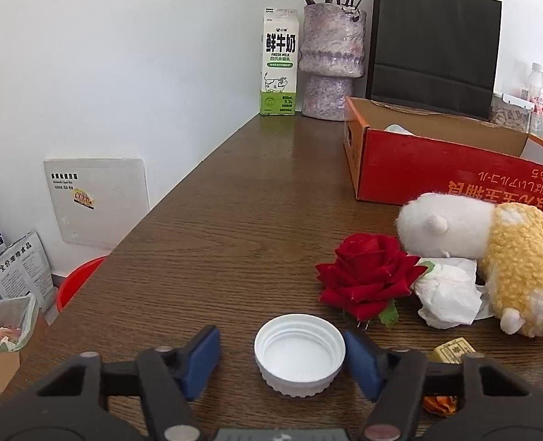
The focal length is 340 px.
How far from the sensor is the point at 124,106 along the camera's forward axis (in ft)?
2.831

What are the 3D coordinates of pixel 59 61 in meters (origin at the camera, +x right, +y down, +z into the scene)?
(-0.649, -0.501, 0.822)

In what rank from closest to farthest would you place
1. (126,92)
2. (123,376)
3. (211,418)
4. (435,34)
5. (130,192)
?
(123,376), (211,418), (435,34), (126,92), (130,192)

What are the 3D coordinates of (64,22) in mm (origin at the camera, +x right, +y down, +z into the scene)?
(-617, -606, 761)

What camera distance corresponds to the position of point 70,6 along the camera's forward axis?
2.414 feet

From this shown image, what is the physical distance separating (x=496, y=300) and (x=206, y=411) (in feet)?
0.538

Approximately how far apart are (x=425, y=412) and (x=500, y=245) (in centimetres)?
11.3

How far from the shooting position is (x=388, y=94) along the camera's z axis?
63.0 cm

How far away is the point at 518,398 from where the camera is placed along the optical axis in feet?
0.183

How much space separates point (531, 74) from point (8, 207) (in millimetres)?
1835

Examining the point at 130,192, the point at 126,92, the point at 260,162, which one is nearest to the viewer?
the point at 260,162

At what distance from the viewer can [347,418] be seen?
0.130 m

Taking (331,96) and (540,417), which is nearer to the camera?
(540,417)

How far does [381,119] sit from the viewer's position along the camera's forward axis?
0.497 metres

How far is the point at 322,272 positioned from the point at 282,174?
0.691 ft

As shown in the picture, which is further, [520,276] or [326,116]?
[326,116]

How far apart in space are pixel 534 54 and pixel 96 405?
978 mm

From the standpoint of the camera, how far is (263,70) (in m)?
0.663

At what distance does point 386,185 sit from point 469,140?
0.293 metres

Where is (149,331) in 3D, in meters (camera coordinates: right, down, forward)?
(-0.068, 0.060, 0.174)

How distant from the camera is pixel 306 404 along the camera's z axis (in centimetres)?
13.8

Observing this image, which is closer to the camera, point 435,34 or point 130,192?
point 435,34

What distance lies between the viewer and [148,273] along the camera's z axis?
0.722ft
